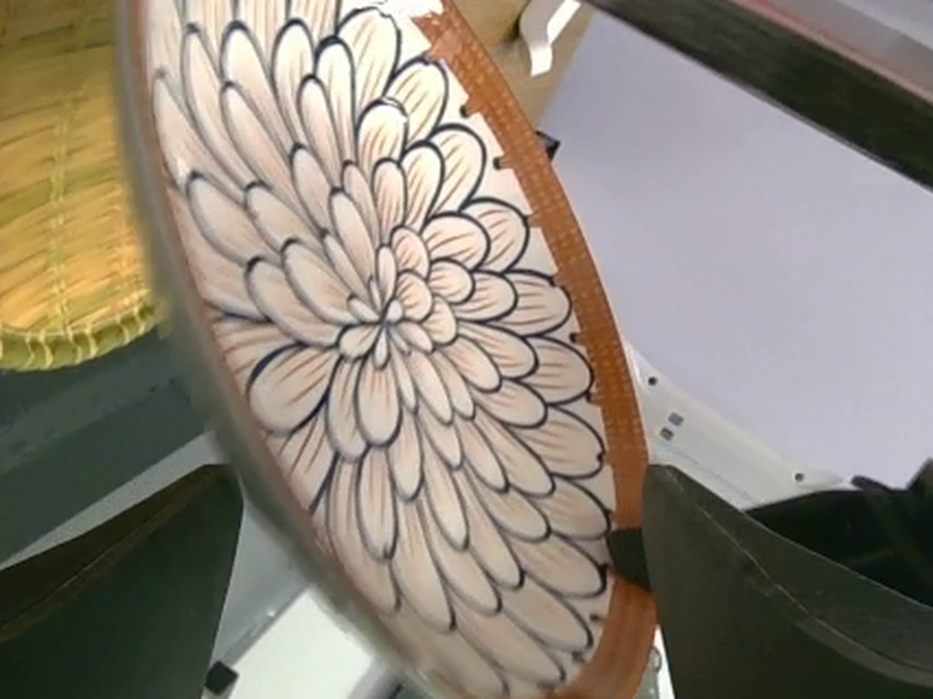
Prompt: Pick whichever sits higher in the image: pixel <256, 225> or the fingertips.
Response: pixel <256, 225>

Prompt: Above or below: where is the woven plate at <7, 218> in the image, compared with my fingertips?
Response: above

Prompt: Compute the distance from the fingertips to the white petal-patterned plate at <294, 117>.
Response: 0.091 m

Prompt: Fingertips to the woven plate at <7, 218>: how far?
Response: 0.158 m

